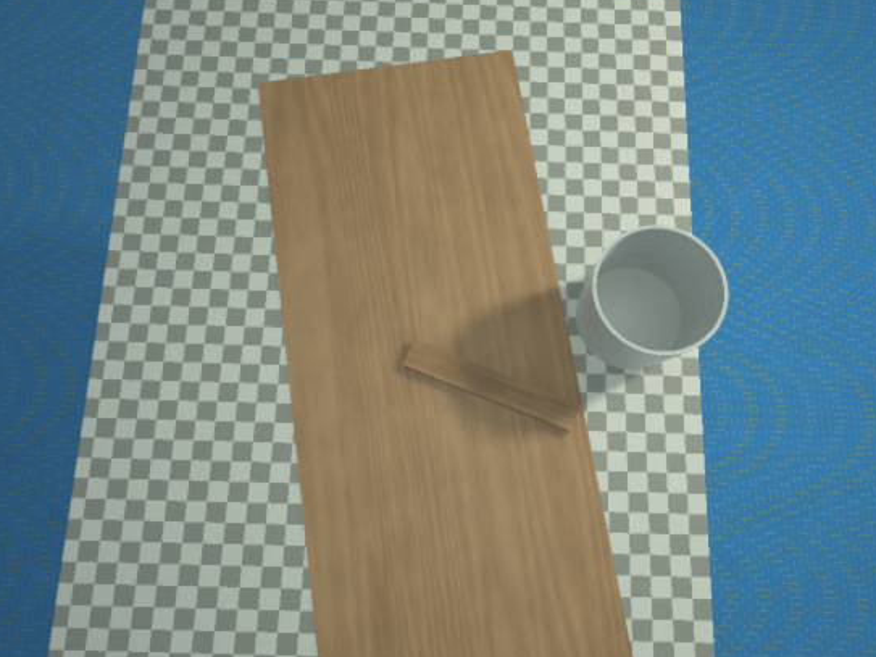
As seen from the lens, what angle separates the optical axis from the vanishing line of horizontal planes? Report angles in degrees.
75°

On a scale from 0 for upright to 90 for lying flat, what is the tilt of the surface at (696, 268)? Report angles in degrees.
3°

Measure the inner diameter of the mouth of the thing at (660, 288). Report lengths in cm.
10 cm

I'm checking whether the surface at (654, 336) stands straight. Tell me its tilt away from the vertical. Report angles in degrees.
90°

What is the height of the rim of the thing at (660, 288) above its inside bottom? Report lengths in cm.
8 cm

